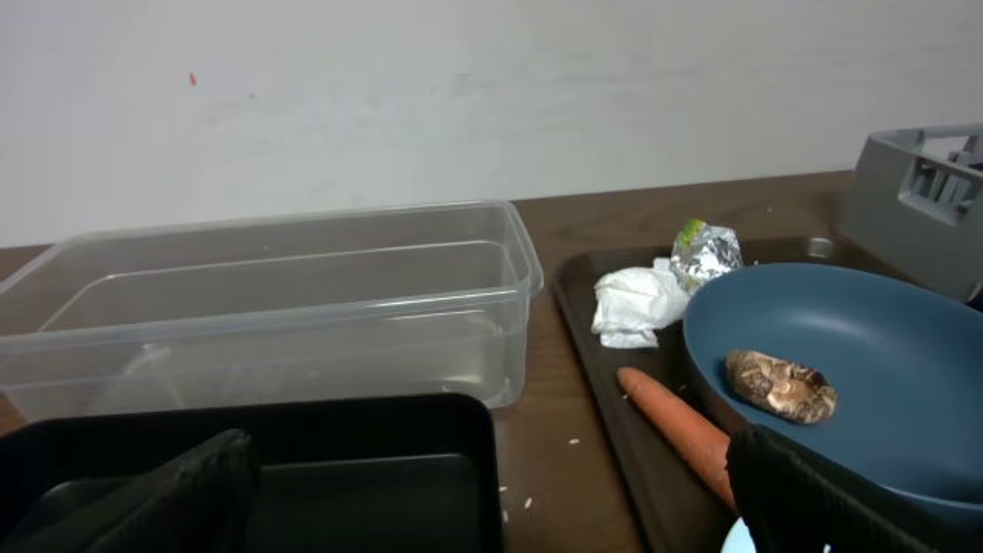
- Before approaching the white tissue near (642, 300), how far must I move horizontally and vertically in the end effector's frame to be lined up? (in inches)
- 4.6 in to the right / 4.7 in down.
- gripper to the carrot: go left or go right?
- Right.
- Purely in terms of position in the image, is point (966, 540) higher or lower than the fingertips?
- Lower.
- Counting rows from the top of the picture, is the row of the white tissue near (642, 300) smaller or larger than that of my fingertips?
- Smaller.
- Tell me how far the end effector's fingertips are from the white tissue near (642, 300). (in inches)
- 12.8 in.
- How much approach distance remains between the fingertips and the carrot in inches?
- 5.4 in.
